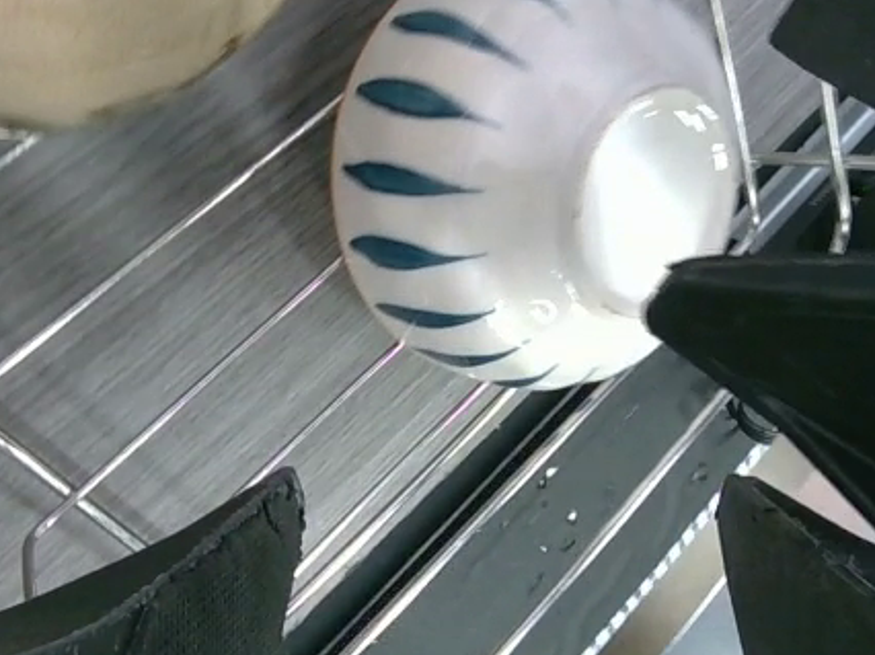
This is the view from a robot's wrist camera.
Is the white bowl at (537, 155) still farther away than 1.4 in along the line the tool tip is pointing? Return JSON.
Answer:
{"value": true}
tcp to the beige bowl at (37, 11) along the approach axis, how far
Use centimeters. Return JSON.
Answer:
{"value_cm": 2.0}
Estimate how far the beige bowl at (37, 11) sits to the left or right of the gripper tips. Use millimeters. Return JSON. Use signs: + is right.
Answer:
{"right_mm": -60}
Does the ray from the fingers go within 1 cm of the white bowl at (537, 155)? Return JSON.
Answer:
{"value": false}
